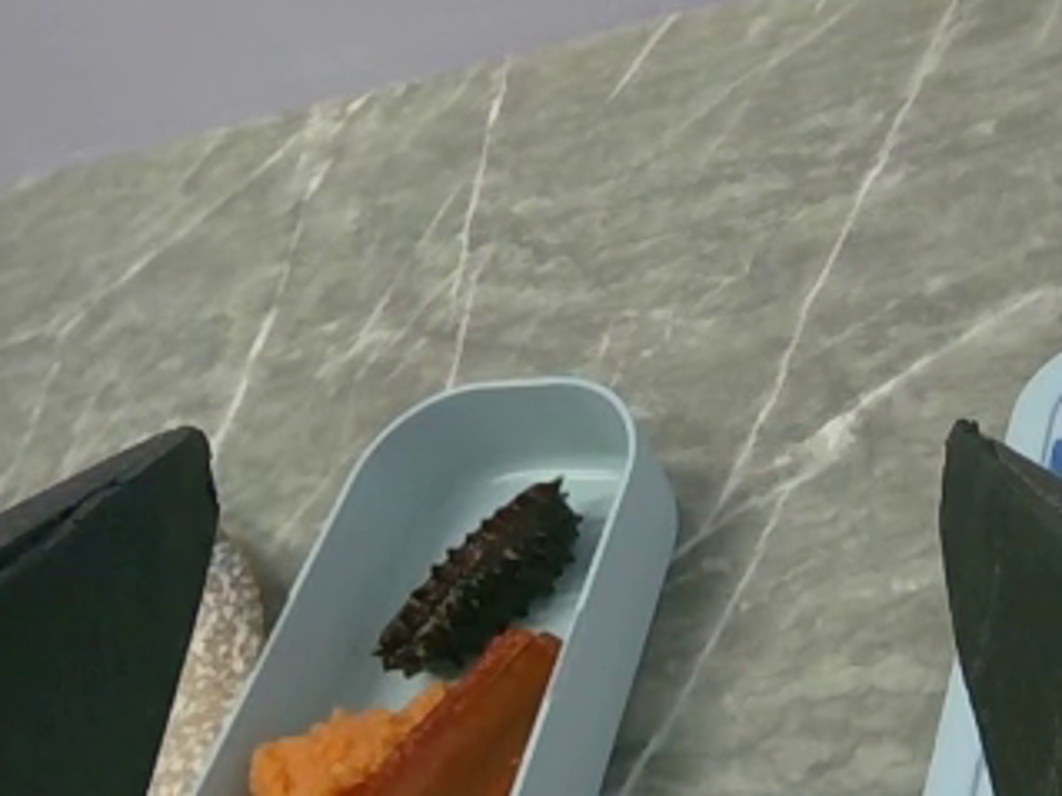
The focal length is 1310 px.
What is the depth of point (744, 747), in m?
0.341
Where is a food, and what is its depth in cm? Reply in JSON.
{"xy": [377, 791], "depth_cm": 33.1}
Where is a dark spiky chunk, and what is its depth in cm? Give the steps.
Position in the image: (504, 567)
Endpoints: (392, 668), (570, 508)
Size in pixels = sqrt((570 - 392)^2 + (668 - 508)^2) = 239 px
Actual size ≈ 6.9 cm
Depth = focal length * actual size / size in pixels = 1310 * 6.9 / 239 = 37.8 cm
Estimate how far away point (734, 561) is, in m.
0.385
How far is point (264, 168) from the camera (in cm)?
69.2
